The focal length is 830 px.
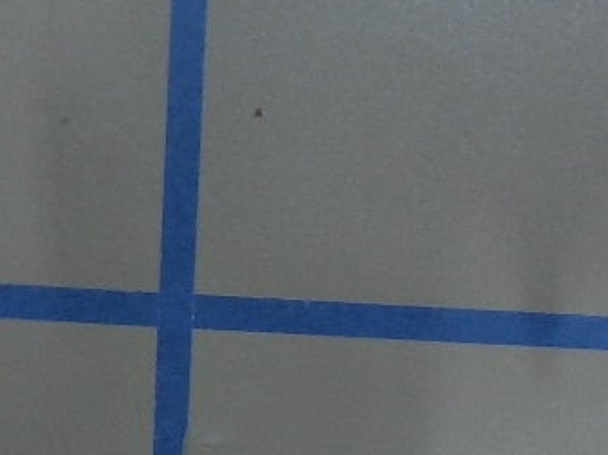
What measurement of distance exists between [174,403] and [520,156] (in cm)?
12.7

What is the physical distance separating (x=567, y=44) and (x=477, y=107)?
0.032 meters

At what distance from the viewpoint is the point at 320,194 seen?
24.9 cm

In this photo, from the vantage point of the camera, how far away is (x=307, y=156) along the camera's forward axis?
0.249 metres

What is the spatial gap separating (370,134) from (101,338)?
0.329ft

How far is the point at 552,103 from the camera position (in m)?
0.244

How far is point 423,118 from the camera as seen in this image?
246mm

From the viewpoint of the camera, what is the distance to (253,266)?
0.821 ft

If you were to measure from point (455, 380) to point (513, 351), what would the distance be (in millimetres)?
20

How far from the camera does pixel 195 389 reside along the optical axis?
25.2cm

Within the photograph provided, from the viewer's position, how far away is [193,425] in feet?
0.826

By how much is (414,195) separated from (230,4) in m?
0.077

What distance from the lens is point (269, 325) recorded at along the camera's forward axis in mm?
250

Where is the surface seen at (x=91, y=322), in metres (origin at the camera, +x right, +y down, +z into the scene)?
(-0.063, 0.028, 0.254)

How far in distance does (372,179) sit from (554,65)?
0.208 ft

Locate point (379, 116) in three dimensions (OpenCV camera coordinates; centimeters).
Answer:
(2.3, -3.3, 24.7)

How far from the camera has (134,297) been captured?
25.3cm

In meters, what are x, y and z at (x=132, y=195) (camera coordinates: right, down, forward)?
(-0.050, -0.009, 0.253)
